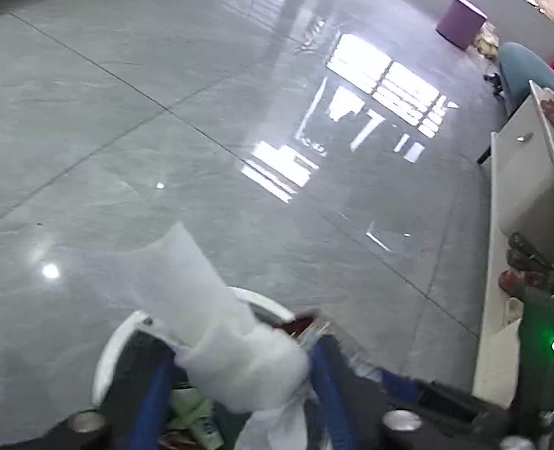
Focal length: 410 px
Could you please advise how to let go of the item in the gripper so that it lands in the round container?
Keep it centred over the container's opening, lower it a little, then open the jaws gently.
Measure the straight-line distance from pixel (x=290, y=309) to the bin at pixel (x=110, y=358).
47.0 cm
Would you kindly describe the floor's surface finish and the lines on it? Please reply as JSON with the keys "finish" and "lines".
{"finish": "glossy, reflective", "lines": "thin, dark, straight seams between tiles"}
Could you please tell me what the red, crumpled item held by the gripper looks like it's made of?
It's white, not red, and looks like soft tissue or cloth.
